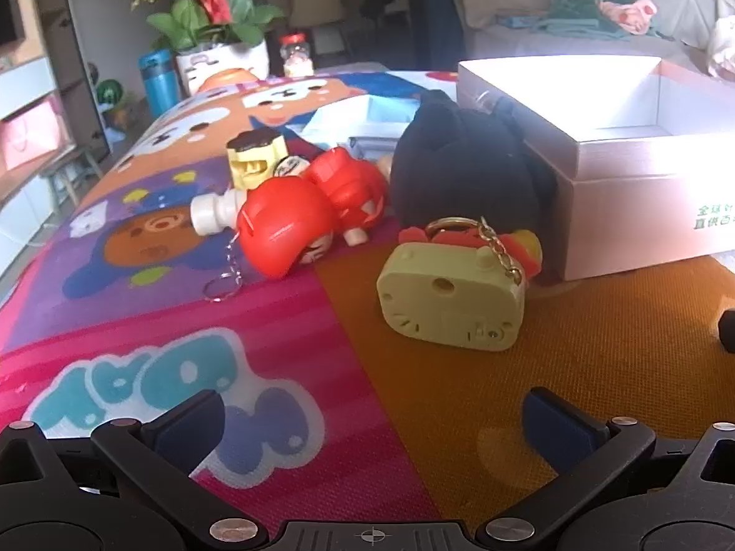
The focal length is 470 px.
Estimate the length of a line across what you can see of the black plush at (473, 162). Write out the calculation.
True size ≈ 5.8 cm
Edges: (393, 157), (526, 166)
Apparent size = sqrt((526 - 393)^2 + (166 - 157)^2) = 133 px
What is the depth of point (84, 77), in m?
2.238
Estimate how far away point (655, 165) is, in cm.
17.4
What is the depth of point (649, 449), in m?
0.081
